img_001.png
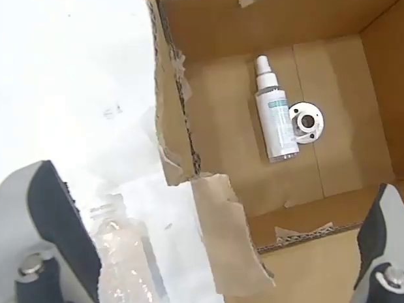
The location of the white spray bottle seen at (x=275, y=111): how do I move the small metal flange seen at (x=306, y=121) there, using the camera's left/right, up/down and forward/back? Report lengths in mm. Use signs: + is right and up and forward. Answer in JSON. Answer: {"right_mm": -47, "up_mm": 8, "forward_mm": -30}
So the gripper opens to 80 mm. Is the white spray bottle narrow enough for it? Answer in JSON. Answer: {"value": true}
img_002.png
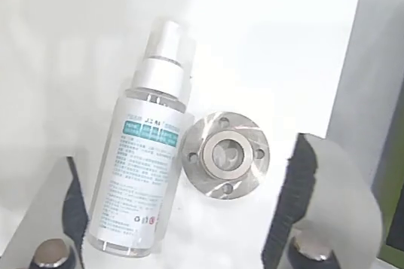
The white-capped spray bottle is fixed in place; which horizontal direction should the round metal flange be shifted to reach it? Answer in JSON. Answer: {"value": "left"}
